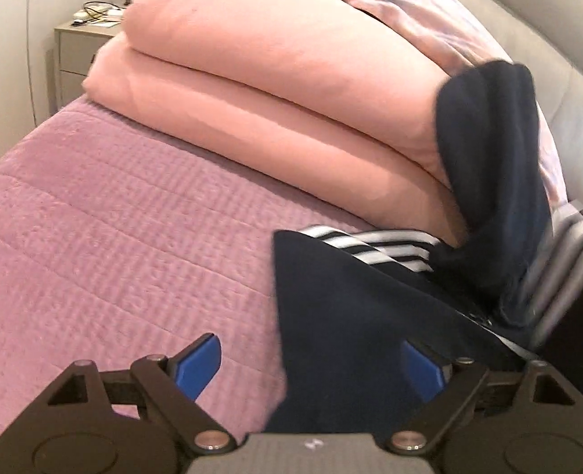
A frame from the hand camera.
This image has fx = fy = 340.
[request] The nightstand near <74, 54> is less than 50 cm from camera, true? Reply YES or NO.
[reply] NO
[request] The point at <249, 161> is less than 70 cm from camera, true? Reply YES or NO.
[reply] YES
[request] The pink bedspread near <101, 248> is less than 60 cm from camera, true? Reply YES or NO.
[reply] YES
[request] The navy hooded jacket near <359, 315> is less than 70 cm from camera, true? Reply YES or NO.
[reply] YES
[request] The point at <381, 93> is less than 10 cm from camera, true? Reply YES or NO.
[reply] NO
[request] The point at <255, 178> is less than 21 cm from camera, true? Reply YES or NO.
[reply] NO
